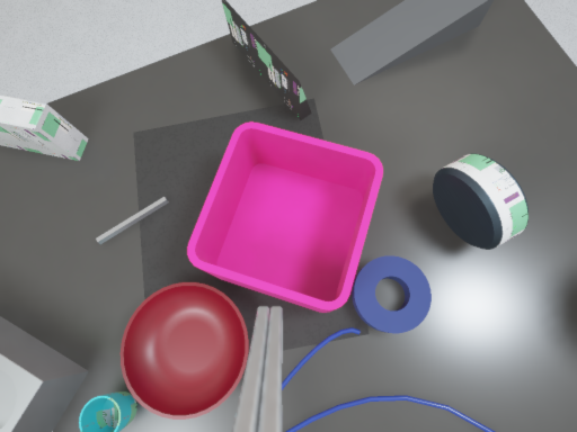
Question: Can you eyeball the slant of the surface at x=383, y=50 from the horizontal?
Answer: 15°

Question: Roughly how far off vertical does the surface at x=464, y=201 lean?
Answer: 0°

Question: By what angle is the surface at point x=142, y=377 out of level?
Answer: 47°

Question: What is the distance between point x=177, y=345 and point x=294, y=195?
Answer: 19 cm

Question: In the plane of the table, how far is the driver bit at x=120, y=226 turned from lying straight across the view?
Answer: 33°

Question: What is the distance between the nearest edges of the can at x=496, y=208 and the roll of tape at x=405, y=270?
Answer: 5 cm

